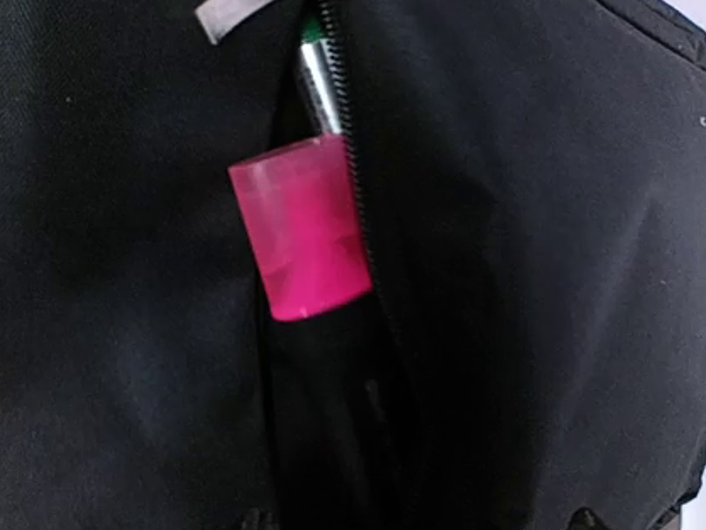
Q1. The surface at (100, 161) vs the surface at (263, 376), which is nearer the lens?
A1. The surface at (100, 161).

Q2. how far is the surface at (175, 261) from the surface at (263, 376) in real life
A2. Approximately 34 millimetres.

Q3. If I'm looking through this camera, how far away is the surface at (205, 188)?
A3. Approximately 124 millimetres.

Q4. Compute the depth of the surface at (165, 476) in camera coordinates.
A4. Approximately 121 millimetres.

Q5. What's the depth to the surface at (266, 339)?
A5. Approximately 133 millimetres.

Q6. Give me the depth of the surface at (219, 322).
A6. Approximately 129 millimetres.

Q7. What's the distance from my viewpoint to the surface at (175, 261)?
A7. Approximately 123 millimetres.

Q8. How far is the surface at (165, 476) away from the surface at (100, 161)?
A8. Approximately 70 millimetres.

